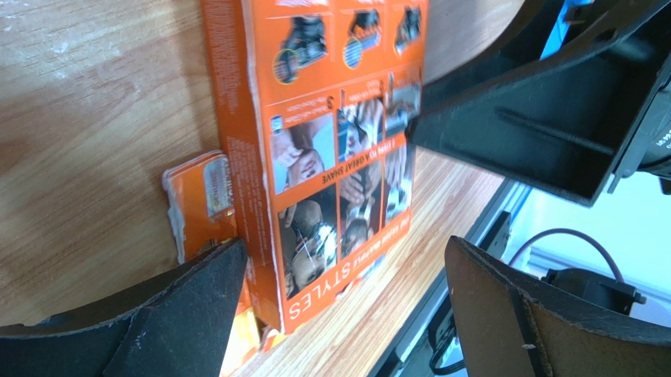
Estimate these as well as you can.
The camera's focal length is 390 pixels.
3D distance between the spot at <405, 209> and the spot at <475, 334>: 101 mm.
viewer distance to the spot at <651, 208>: 584 mm.
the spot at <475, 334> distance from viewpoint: 112 mm.
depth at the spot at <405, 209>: 208 mm.
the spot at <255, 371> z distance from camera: 188 mm.
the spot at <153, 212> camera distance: 124 mm.
